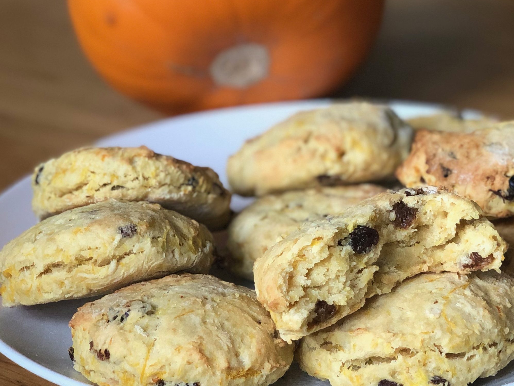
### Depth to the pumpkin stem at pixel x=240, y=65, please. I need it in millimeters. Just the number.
546

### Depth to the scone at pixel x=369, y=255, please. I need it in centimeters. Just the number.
33.7

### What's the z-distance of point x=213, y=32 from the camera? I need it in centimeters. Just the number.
52.4

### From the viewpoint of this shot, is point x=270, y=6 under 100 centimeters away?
yes

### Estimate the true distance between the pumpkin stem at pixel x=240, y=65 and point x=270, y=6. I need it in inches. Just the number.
1.5

